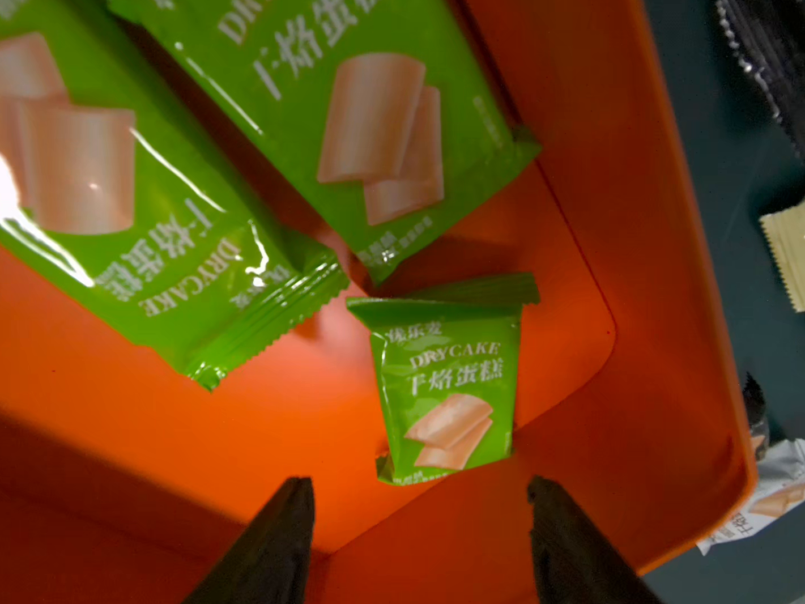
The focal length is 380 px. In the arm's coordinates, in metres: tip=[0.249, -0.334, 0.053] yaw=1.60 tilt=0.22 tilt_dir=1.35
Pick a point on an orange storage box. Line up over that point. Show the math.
Orange storage box: pixel (441, 530)
Spot straight below the gripper: (405, 421)
Offset right in the picture ≈ 0.012 m
Offset up in the picture ≈ -0.050 m
Picture right, in the arm's axes = (cos(yaw), sin(yaw)) = (cos(1.60), sin(1.60)) = (-0.029, 1.000)
Picture up, in the arm's axes = (-sin(yaw), cos(yaw)) = (-1.000, -0.029)
Move = offset right · picture right + offset up · picture up = 0.012 · (-0.029, 1.000) + (-0.050) · (-1.000, -0.029) = (0.050, 0.013) m
Target = tip + move = (0.249, -0.334) + (0.050, 0.013) = (0.299, -0.321) m
Distance to move = √(0.050² + 0.013²) = 0.052 m
Lined up to begin with (within 0.02 m)? 0.052 ≥ 0.02, so no
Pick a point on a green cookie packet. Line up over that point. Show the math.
Green cookie packet: pixel (327, 50)
Spot straight below the gripper: (405, 421)
Offset right in the picture ≈ -0.011 m
Offset up in the picture ≈ 0.092 m
Picture right, in the arm's axes = (cos(yaw), sin(yaw)) = (cos(1.60), sin(1.60)) = (-0.029, 1.000)
Picture up, in the arm's axes = (-sin(yaw), cos(yaw)) = (-1.000, -0.029)
Move = offset right · picture right + offset up · picture up = -0.011 · (-0.029, 1.000) + 0.092 · (-1.000, -0.029) = (-0.092, -0.014) m
Target = tip + move = (0.249, -0.334) + (-0.092, -0.014) = (0.157, -0.348) m
Distance to move = √((-0.092)² + (-0.014)²) = 0.093 m
Lined up to begin with (within 0.02 m)? 0.093 ≥ 0.02, so no
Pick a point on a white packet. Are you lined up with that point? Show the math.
White packet: pixel (788, 485)
Spot straight below the gripper: (405, 421)
Offset right in the picture ≈ 0.189 m
Offset up in the picture ≈ -0.081 m
Picture right, in the arm's axes = (cos(yaw), sin(yaw)) = (cos(1.60), sin(1.60)) = (-0.029, 1.000)
Picture up, in the arm's axes = (-sin(yaw), cos(yaw)) = (-1.000, -0.029)
Move = offset right · picture right + offset up · picture up = 0.189 · (-0.029, 1.000) + (-0.081) · (-1.000, -0.029) = (0.076, 0.191) m
Target = tip + move = (0.249, -0.334) + (0.076, 0.191) = (0.325, -0.143) m
Distance to move = √(0.076² + 0.191²) = 0.206 m
Lined up (within 0.02 m)? 0.206 ≥ 0.02, so no
